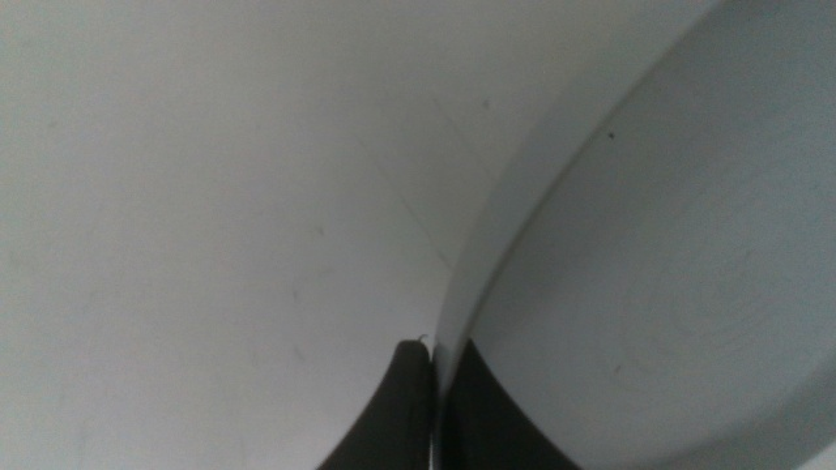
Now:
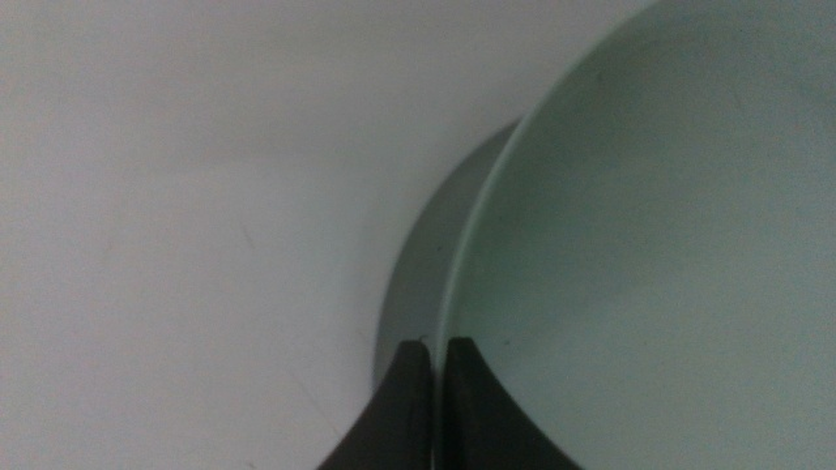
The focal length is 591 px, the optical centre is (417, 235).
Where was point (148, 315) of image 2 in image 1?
[202, 56]
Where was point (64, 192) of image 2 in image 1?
out of view
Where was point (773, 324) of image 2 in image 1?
out of view
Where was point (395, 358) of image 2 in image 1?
on the gripper
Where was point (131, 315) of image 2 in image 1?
[182, 55]
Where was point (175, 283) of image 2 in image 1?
[230, 19]
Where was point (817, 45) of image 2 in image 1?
out of view
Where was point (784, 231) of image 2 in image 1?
out of view
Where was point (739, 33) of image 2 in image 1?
out of view
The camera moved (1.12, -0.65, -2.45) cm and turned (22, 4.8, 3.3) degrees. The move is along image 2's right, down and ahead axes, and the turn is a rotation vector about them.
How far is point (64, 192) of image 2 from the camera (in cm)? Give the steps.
In image 1: out of view, so can't triangulate
Estimated depth ≈ 16.5 cm
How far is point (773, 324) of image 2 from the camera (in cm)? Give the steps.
In image 1: out of view, so can't triangulate
Estimated depth ≈ 14.4 cm
